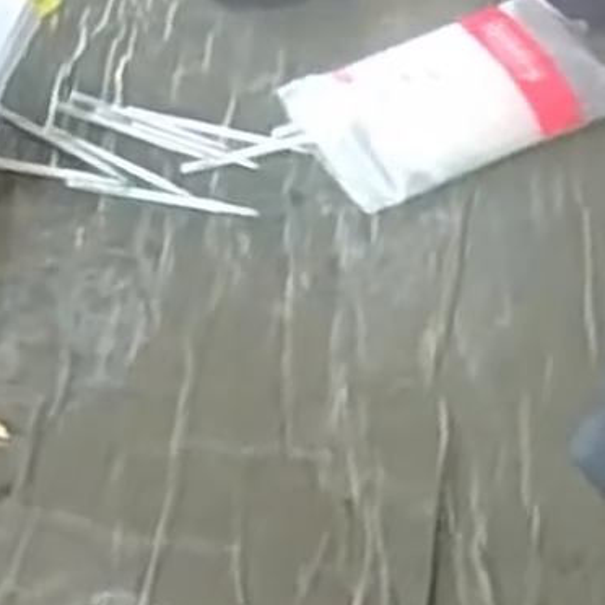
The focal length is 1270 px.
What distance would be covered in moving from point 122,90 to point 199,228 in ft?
0.420

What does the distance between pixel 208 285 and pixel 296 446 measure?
0.108 m

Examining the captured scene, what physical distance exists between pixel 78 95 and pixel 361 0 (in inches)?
7.51

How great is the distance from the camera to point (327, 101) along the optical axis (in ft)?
2.375

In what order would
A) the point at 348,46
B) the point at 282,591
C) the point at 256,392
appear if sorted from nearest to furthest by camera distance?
the point at 282,591
the point at 256,392
the point at 348,46

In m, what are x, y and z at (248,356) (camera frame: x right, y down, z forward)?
(-0.027, 0.027, 0.633)

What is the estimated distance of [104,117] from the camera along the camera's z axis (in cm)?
74.4

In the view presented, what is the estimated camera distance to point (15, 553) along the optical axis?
569mm

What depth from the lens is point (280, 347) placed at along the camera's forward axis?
636 millimetres

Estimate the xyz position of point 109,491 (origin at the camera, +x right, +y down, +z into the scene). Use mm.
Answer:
(-87, 85, 585)

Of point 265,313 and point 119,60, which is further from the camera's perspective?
point 119,60

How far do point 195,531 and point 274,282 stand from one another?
0.478 ft

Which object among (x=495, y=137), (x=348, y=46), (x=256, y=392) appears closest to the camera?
(x=256, y=392)

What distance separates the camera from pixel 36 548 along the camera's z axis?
1.872 feet

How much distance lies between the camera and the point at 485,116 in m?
0.702

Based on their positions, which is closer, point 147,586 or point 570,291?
point 147,586

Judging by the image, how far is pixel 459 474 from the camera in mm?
582

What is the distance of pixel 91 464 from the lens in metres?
0.594

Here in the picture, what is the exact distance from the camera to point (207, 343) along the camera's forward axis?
2.096ft

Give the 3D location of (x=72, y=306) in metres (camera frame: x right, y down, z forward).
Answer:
(-0.119, 0.002, 0.655)

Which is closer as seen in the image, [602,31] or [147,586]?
[147,586]

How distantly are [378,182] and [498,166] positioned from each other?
68 mm

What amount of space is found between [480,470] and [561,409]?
0.052 m
